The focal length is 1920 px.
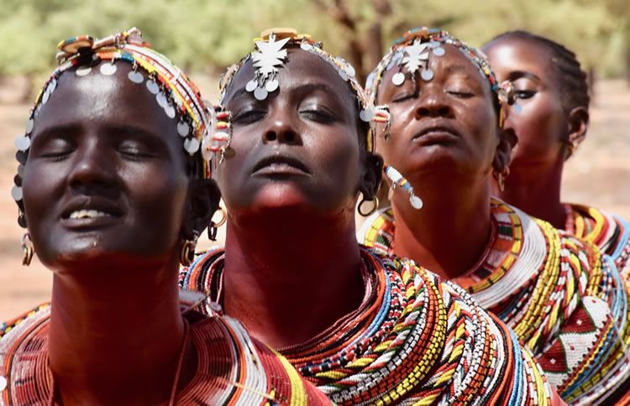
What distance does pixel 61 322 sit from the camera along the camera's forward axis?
4.42m

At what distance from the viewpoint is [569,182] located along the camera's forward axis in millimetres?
38281

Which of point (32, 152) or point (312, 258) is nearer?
point (32, 152)

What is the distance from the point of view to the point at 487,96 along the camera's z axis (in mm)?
7703

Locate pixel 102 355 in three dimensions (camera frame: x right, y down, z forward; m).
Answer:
(-0.49, 0.35, 4.41)

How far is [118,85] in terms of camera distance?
4.40 metres

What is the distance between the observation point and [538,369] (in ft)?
20.1

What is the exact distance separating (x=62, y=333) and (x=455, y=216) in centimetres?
340

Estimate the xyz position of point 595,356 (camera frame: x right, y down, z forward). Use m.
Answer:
(1.10, 0.60, 7.57)

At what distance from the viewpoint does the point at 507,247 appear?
25.2ft

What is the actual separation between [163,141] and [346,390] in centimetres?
143

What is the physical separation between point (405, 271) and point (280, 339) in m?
0.56

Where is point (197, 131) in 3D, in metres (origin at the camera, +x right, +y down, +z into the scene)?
(-0.28, -0.17, 4.66)

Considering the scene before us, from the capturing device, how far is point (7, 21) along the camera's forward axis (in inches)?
1848

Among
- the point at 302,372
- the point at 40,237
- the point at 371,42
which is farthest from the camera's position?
the point at 371,42

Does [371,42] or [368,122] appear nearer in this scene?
[368,122]

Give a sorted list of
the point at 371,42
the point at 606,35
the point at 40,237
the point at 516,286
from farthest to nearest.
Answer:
the point at 606,35 → the point at 371,42 → the point at 516,286 → the point at 40,237

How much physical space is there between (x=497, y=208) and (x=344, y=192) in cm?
250

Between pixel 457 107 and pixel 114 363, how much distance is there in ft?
10.7

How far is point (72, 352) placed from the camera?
14.5 feet

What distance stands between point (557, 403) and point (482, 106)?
1.81 metres

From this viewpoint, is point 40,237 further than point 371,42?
No

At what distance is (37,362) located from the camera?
4531 millimetres
